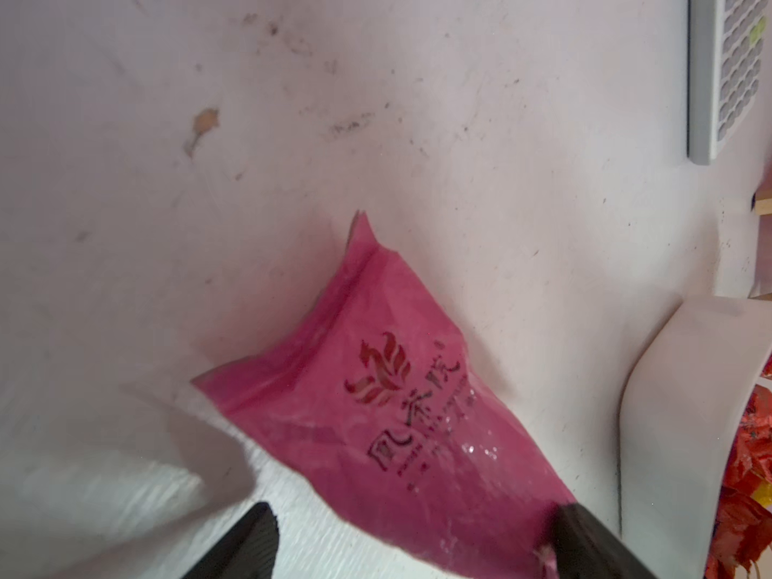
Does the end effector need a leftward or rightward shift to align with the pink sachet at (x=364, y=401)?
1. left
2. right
1
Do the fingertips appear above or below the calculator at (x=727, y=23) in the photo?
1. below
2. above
1
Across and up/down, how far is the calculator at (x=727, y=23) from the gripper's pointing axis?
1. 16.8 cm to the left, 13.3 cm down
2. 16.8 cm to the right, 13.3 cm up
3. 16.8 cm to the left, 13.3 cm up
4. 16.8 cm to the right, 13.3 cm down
2
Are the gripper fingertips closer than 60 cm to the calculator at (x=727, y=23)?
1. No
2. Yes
2
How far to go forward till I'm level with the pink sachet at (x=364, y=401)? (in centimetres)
0.5 cm
